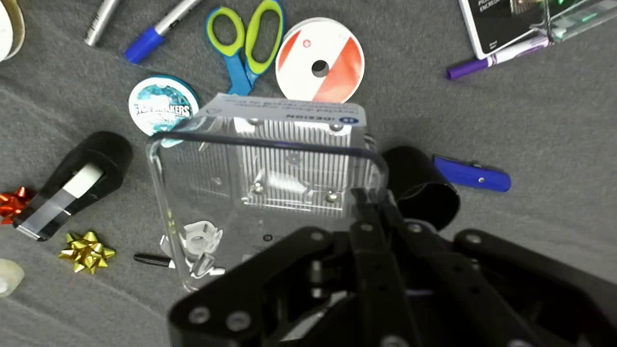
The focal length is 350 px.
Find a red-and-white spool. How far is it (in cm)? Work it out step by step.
Location: (318, 40)
Edge pixels: (276, 56), (364, 62)
Apparent span = sqrt((364 - 276)**2 + (62 - 56)**2) = 88 px
Real span ~ 9.9 cm
Distance = focal length * real span / apparent span = 350 * 9.9 / 88 = 39.4 cm
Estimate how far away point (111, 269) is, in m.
0.555
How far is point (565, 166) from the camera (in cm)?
53.2
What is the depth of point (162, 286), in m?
0.585
